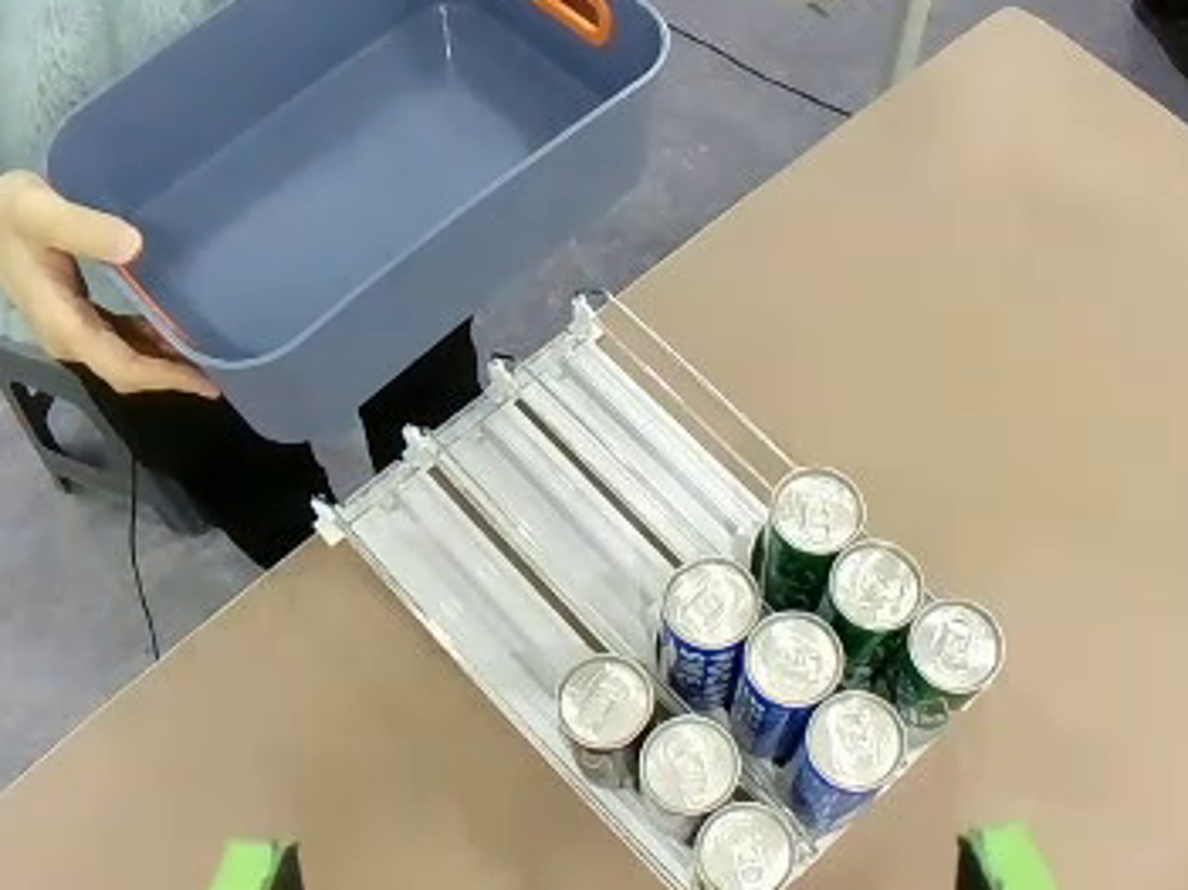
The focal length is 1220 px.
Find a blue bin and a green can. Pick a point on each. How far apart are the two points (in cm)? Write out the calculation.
Blue bin: at (407, 113), depth ≈ 65.7 cm
Green can: at (949, 661), depth ≈ 61.5 cm
Difference in the image plane ≈ 41.8 cm
Depth difference = 65.7 - 61.5 = 4.2 cm
Total distance = √(difference in the image plane² + depth difference²) = √(41.8² + 4.2²) = 42.0 cm
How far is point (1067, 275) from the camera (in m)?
0.887
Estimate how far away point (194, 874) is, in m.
0.700
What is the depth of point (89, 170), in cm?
56.8
